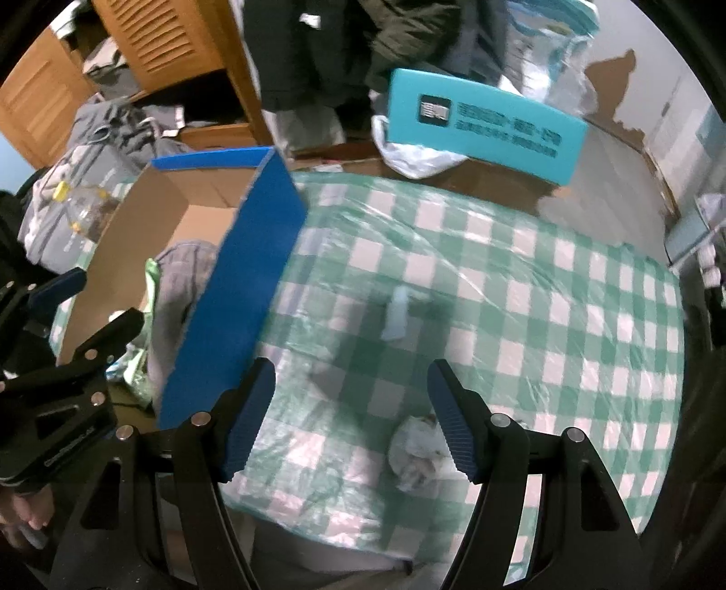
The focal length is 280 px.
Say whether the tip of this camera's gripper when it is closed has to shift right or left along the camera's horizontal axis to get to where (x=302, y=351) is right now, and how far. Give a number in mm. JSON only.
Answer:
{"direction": "left", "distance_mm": 48}

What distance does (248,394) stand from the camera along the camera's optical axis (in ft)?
0.287

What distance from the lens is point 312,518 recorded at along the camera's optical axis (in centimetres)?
19.9

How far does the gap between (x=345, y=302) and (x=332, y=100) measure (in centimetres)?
42.1

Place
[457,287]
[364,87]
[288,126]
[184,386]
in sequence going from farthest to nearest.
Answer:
[288,126] > [364,87] > [457,287] > [184,386]

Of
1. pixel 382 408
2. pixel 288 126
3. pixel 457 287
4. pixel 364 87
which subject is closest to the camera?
pixel 382 408

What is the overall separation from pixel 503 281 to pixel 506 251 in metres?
0.037

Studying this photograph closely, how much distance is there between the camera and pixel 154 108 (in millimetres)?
655

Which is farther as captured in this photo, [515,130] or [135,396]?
[515,130]

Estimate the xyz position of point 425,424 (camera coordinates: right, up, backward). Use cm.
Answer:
(6.3, -11.2, -21.5)

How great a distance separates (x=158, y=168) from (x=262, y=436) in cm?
36.5

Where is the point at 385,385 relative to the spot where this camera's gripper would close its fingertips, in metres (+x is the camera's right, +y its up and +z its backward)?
(0.031, -0.051, -0.126)

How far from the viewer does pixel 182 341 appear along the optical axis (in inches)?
6.54

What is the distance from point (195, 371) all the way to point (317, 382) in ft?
0.377

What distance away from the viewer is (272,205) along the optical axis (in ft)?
0.804

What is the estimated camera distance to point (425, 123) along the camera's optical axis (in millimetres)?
381

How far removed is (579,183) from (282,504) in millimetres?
1269

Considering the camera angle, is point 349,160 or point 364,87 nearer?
point 364,87

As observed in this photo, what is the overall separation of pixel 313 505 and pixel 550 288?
13.46 inches

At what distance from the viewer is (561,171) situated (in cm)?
35.3

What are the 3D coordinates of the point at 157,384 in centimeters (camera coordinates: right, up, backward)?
(-21.6, -10.1, -24.6)

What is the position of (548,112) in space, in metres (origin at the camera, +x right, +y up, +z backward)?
(0.310, 0.285, -0.288)

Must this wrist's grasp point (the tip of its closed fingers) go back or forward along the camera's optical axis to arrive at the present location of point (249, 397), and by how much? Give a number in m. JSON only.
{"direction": "back", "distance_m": 0.043}

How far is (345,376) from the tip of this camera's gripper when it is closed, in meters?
0.136

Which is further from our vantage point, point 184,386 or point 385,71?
point 385,71

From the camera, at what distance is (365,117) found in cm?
72.4

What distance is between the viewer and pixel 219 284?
197 millimetres
